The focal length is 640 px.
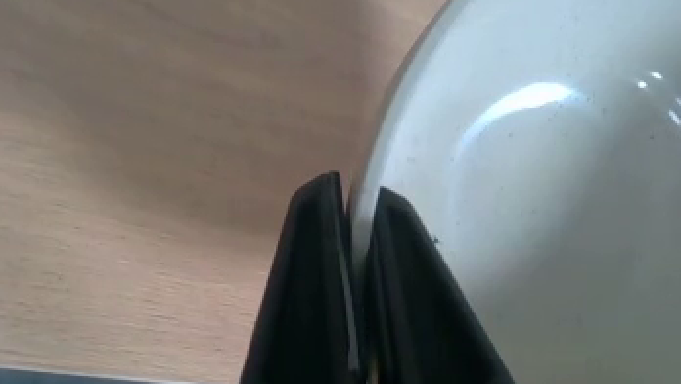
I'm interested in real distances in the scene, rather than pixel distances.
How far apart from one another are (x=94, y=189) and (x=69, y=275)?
2.3cm

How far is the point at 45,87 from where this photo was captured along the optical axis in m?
0.155

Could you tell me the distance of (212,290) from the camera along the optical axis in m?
0.176

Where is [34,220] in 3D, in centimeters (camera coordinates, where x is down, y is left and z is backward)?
(0.7, 7.3, -14.8)

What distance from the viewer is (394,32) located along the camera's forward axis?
24.4 centimetres

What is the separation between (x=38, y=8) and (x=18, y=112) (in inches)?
1.08

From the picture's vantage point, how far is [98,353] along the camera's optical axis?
0.153m

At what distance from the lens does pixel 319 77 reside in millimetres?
215

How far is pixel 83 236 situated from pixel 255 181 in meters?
0.055

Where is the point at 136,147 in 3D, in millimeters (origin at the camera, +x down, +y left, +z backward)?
(-12, 54, -168)

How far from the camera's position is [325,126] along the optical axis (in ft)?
0.701

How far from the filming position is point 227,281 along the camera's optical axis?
18.0 centimetres

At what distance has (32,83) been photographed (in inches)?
6.03

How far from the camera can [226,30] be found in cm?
19.4

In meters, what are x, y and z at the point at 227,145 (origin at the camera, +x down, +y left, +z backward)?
(-0.013, 0.033, -0.187)

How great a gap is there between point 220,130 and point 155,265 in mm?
44

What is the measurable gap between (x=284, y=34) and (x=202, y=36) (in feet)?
0.101

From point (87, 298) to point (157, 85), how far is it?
0.061 meters
